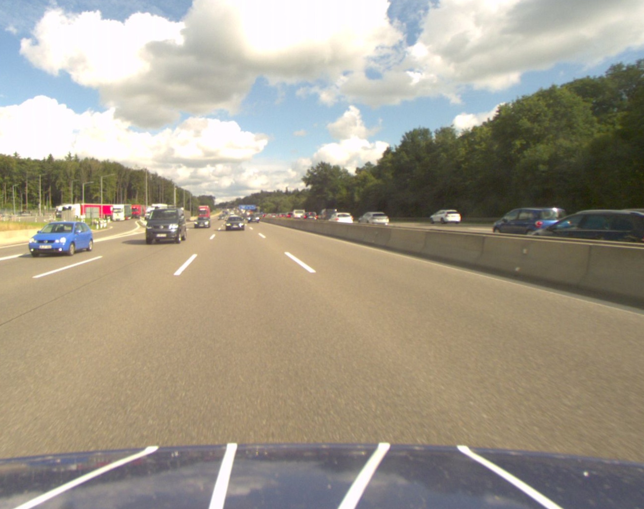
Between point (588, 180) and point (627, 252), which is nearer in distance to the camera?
point (627, 252)

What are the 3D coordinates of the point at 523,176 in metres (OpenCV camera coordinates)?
(22.96, -9.57, 59.14)

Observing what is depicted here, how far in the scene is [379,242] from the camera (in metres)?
20.6

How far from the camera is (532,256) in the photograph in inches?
426

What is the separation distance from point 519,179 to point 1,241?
53823 mm

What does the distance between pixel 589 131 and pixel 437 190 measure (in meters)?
24.4

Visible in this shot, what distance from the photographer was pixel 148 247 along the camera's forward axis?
21.6 metres

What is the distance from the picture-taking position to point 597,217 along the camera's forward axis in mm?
49647

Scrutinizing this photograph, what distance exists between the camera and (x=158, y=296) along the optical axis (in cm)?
889

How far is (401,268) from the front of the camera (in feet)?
44.6

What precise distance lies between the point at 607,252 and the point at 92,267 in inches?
533

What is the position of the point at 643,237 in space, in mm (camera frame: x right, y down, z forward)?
(6612, -432, 11232)

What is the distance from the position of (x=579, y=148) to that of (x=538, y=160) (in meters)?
3.70

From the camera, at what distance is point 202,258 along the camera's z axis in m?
16.1

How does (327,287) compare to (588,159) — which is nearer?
(327,287)

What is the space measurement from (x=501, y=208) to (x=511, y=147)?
8021 millimetres

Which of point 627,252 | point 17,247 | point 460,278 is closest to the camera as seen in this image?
point 627,252

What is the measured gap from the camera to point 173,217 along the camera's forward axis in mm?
23994

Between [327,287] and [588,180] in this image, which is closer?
[327,287]

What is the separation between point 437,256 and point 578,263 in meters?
5.54

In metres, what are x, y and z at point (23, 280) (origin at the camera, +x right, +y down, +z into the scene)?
(-8.00, 0.75, 10.76)

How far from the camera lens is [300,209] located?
7161 cm

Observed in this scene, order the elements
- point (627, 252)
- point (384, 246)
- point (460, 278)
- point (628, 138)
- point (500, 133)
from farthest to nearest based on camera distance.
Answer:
point (500, 133)
point (628, 138)
point (384, 246)
point (460, 278)
point (627, 252)
